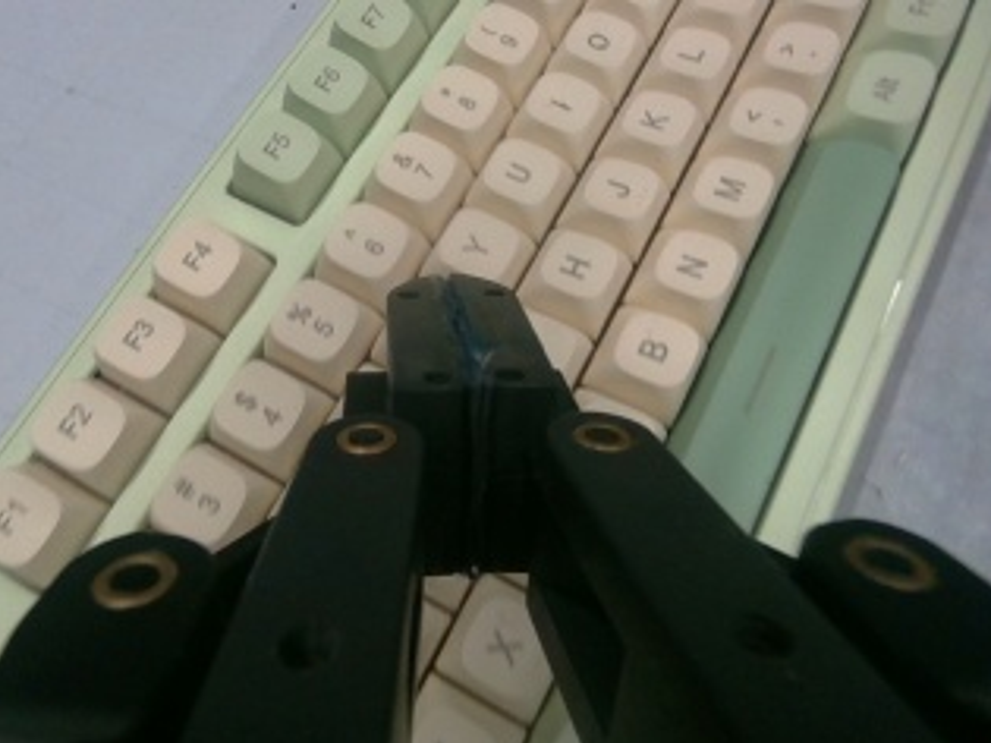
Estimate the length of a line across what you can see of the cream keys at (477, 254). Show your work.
Actual size ≈ 1.6 cm
Opposite edges: (441, 236), (517, 274)
Apparent size = √((517 - 441)² + (274 - 236)²) = 85 px
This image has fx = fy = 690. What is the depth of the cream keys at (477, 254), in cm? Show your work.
Distance from the camera = focal length × actual size / apparent size = 690 × 1.6 / 85 = 13.0 cm
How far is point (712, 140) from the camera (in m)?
0.138
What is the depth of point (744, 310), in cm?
12.5
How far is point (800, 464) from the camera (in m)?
0.119
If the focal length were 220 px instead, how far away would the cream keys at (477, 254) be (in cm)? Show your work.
Distance from the camera = focal length × actual size / apparent size = 220 × 1.6 / 85 = 4.1 cm
